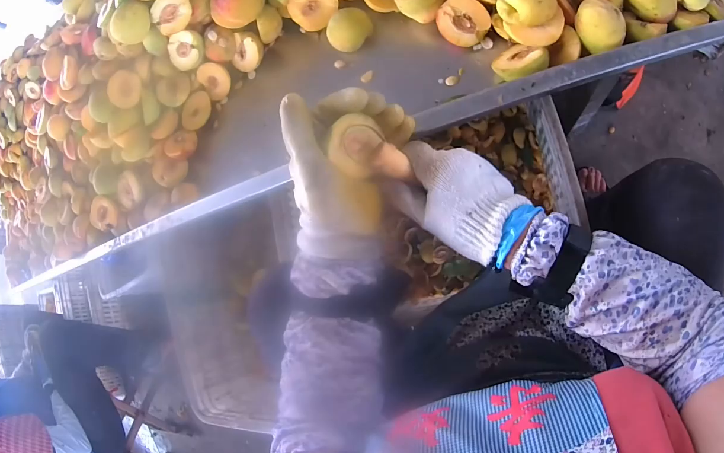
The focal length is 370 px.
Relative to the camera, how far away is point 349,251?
0.958 ft

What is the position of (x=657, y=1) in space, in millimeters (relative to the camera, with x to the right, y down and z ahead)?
(297, -215, 219)

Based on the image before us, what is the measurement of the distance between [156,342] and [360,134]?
1107 millimetres

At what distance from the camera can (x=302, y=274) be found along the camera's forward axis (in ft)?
0.96

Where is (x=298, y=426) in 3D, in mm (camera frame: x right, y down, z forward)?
(-59, 183, 294)

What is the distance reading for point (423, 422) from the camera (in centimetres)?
24.1

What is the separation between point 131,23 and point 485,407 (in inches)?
21.81

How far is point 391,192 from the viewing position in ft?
0.99

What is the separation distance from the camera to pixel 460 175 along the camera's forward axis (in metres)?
0.28

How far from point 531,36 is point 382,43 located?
0.19 m

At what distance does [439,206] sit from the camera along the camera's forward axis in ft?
0.93

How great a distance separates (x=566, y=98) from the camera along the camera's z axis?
1.851 ft

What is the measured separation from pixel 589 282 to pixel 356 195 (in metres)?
0.19

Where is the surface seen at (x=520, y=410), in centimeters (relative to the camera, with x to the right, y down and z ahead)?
(10.8, 13.2, 21.5)

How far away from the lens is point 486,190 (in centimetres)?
27.6

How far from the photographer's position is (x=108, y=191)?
1.726 ft
